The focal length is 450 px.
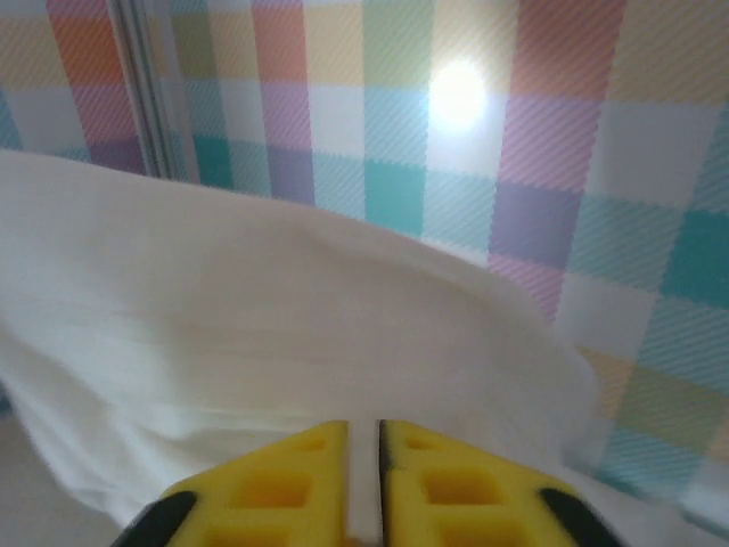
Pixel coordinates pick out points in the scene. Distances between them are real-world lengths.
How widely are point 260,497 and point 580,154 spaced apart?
1.475 ft

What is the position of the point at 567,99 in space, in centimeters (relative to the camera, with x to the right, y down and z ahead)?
(19.6, -16.4, 41.6)

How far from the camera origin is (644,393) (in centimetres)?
48.3

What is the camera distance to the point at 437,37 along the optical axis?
46.1 cm

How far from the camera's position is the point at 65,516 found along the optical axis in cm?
50.4

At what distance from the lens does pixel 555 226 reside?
46.9cm

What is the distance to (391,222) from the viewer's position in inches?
23.15

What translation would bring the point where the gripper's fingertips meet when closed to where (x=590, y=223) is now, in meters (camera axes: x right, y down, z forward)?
(0.231, -0.087, 0.355)

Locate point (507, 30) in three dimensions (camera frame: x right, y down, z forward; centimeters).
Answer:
(14.1, -23.3, 42.2)

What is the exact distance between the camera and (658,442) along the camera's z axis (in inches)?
19.47

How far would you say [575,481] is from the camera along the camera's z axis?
540mm

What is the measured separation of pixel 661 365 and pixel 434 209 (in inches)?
11.59

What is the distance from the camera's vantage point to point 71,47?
650mm

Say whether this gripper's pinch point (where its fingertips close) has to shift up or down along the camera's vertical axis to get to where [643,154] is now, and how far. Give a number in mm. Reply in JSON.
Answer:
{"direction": "up", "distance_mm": 144}

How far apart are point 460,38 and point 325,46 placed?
175 mm

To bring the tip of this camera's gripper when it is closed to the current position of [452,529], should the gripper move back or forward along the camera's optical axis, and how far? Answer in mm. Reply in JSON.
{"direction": "back", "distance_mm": 35}

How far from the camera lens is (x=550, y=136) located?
1.434 ft

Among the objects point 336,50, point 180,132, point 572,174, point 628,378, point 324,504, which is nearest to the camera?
point 324,504

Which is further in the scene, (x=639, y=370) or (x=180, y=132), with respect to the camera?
(x=180, y=132)

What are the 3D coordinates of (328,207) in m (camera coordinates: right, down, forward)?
(-0.044, -0.096, 0.640)

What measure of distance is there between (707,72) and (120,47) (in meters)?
0.768

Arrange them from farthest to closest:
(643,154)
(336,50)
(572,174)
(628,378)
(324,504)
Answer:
(336,50)
(628,378)
(572,174)
(643,154)
(324,504)

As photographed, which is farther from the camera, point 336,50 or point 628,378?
point 336,50

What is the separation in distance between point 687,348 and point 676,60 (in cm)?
26.9

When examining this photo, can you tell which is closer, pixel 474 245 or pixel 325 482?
pixel 325 482

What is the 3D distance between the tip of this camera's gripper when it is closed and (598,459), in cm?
57.2

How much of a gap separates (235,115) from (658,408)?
0.669 m
